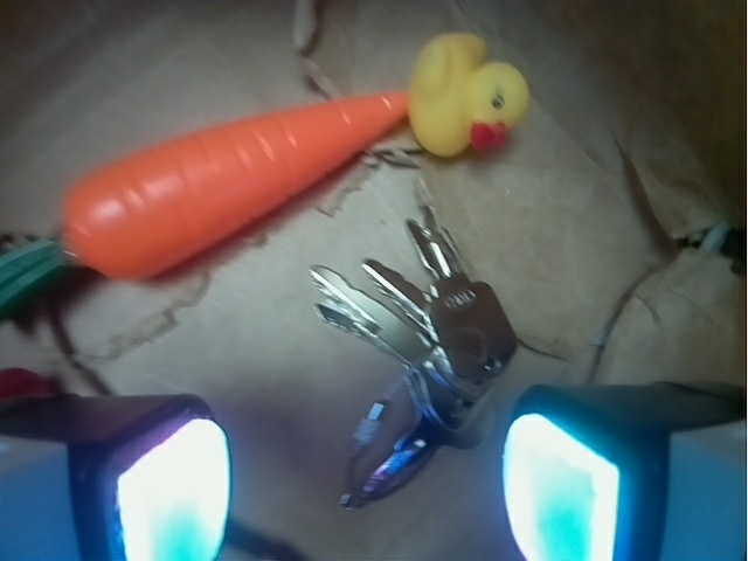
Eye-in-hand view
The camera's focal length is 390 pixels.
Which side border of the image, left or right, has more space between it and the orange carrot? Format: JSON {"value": "right"}
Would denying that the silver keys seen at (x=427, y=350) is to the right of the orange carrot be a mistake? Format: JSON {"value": "yes"}
